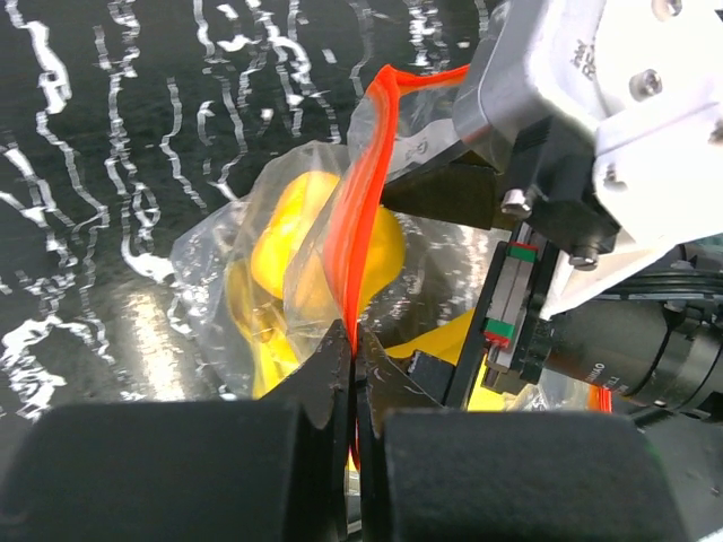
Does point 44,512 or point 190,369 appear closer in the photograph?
point 44,512

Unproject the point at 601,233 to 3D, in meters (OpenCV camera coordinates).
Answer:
(0.050, -0.009, 0.091)

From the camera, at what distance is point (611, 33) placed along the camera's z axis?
0.269 feet

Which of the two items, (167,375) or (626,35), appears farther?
(167,375)

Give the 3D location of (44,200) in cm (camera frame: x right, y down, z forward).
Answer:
(-18.6, -4.4, 25.5)

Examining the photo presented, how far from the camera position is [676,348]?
0.134m

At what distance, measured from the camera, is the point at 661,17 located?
0.276ft

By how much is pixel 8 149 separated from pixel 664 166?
12.34 inches

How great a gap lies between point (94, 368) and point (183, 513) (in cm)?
27.5

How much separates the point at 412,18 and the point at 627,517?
13.54 inches

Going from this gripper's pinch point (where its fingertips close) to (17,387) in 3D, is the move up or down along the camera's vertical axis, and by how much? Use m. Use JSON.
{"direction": "down", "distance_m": 0.046}

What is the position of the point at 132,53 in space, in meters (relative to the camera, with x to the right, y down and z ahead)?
(-0.140, -0.135, 0.265)

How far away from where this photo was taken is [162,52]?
0.269 m

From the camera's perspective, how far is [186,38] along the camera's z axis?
10.72 inches

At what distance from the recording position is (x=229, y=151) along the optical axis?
0.920 feet

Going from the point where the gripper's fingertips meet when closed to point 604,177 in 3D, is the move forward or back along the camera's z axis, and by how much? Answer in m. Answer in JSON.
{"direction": "back", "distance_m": 0.068}

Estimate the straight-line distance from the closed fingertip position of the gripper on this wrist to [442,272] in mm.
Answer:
183

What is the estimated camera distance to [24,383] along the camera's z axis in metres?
0.254

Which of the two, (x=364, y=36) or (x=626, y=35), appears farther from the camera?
(x=364, y=36)

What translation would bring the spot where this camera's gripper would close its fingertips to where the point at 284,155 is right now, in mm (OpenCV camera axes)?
(-45, -91, 114)

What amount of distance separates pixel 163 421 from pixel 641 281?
14.7 cm

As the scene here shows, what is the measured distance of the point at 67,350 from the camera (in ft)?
0.852

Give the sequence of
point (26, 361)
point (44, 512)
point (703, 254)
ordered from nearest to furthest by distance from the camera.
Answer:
point (44, 512) < point (703, 254) < point (26, 361)

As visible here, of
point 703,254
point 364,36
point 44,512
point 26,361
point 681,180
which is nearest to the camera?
point 44,512

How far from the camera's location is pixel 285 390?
0.298 feet

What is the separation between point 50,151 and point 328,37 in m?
0.187

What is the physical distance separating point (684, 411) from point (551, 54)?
126mm
